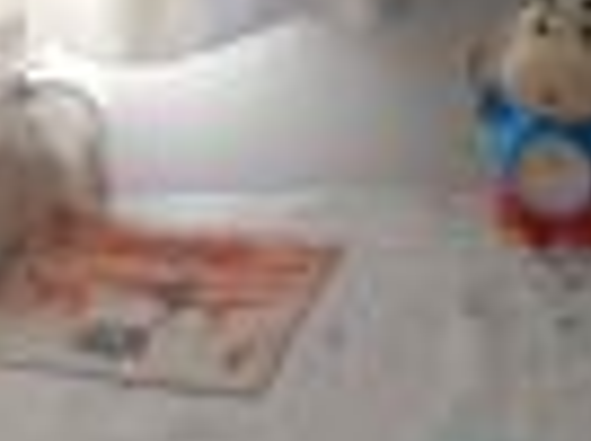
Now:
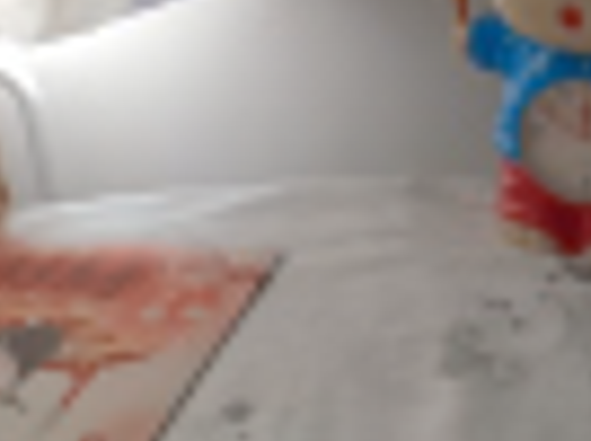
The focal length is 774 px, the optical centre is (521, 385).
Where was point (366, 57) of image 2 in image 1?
[380, 94]
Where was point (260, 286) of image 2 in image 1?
[333, 261]
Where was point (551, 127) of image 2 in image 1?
[532, 165]
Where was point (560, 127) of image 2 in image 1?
[538, 165]
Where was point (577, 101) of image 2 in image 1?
[551, 149]
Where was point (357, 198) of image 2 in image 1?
[390, 206]
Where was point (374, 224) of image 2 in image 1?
[406, 225]
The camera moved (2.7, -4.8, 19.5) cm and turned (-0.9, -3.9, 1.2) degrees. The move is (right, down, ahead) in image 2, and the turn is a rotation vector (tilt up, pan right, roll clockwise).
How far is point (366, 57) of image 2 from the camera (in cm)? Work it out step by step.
Match in image 1: (380, 94)
Lens distortion: too large to triangulate
Depth by eye ≈ 64.9 cm
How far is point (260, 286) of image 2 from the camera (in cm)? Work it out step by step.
Match in image 1: (333, 261)
Lens distortion: too large to triangulate
Depth by eye ≈ 37.0 cm
